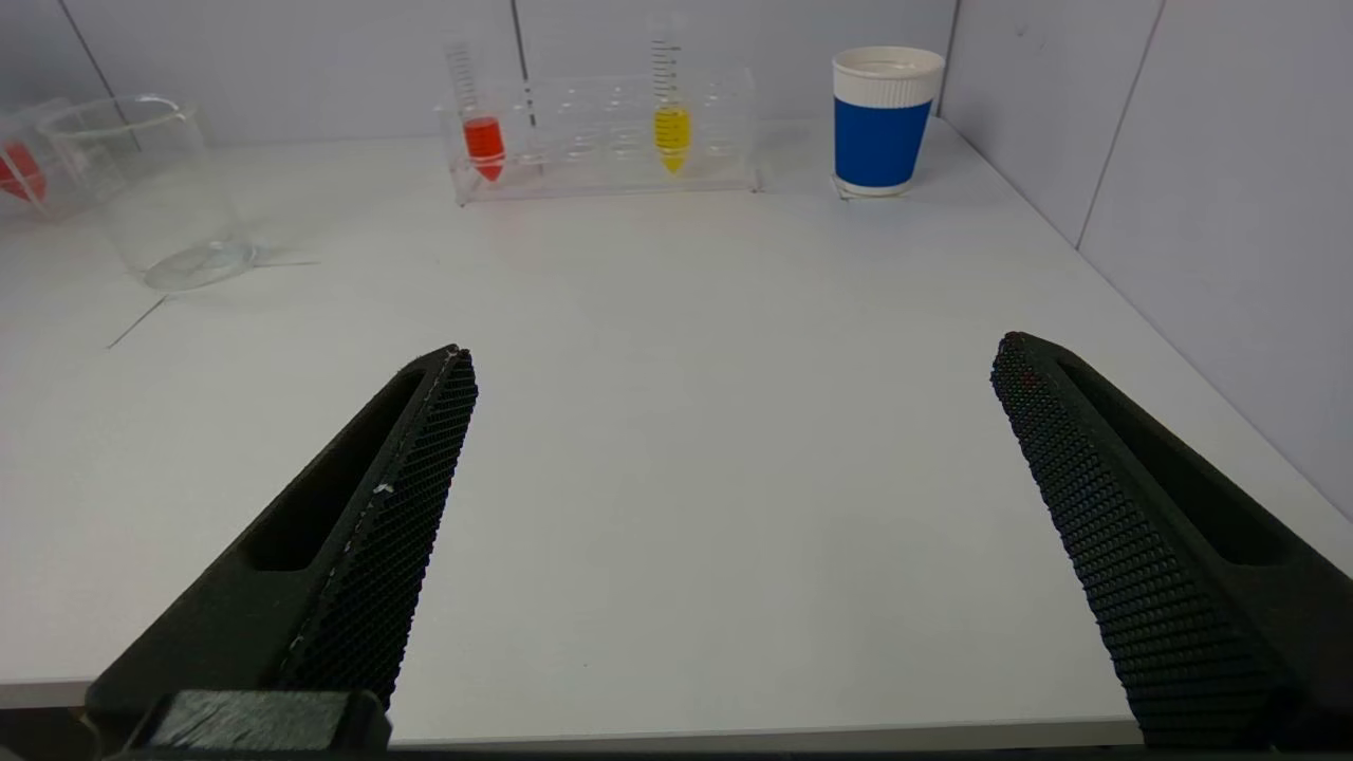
Planning a pinch grasp on the blue-and-white paper cup: how wide is it in inches?
Around 2.5 in.
Looking at this picture, how long is the blue-and-white paper cup in inches?
Around 4.3 in.
